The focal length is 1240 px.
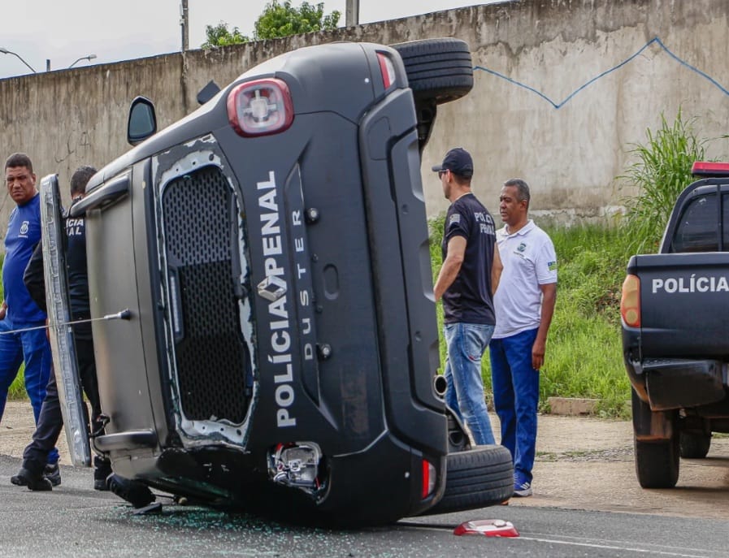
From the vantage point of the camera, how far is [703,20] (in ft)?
47.2

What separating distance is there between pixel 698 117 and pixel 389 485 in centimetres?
1101

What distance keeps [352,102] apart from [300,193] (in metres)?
0.38

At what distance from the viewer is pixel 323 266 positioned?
4.34m

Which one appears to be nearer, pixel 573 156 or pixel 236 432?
pixel 236 432

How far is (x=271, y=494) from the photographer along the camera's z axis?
14.6 feet

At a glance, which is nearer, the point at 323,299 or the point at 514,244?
the point at 323,299

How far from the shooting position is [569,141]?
49.9 ft

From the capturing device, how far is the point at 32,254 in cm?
702

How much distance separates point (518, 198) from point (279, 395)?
3.27 metres

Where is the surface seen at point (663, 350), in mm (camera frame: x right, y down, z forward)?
(1536, 367, 6387)

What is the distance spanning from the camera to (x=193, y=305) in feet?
14.6

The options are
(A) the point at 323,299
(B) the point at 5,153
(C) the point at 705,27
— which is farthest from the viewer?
(B) the point at 5,153

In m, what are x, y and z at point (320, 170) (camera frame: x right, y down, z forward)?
(-0.15, -0.38, 4.34)

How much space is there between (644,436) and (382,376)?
3121mm

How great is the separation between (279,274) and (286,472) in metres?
0.70

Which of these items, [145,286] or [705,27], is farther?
[705,27]

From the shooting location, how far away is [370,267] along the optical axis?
4.36 metres

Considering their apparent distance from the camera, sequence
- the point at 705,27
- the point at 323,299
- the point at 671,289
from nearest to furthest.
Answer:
the point at 323,299 → the point at 671,289 → the point at 705,27

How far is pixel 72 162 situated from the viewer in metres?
20.0

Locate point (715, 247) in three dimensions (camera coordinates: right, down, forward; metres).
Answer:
(2.10, -0.19, 7.45)

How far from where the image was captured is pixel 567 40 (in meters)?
15.3

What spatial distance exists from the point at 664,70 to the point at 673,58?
0.16m
